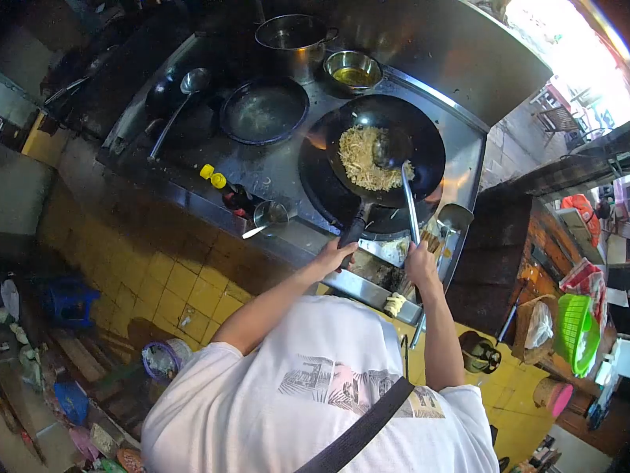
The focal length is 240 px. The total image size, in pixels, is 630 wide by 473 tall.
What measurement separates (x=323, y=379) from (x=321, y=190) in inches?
23.36

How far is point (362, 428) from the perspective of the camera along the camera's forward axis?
0.516 feet

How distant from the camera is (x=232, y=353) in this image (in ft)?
0.98

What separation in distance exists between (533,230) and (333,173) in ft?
2.57

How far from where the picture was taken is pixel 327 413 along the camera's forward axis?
0.17 meters

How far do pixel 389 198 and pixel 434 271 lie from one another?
28.8 centimetres

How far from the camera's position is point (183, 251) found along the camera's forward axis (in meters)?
1.48

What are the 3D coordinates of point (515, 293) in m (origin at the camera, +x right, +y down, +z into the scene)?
(0.685, 0.180, 0.596)

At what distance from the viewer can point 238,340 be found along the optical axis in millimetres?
354

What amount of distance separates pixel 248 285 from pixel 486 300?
1.29 meters

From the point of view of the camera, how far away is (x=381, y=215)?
66.8 centimetres

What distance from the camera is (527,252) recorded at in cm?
61.0

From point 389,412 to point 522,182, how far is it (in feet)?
3.20

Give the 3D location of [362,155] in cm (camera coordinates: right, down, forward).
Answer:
(14.5, -24.8, 70.6)

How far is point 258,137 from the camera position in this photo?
2.432 ft

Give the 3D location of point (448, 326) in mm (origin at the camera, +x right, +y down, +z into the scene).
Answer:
(258, 167, 389)

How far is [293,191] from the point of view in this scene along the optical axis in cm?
73.3

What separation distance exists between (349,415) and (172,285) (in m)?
1.63
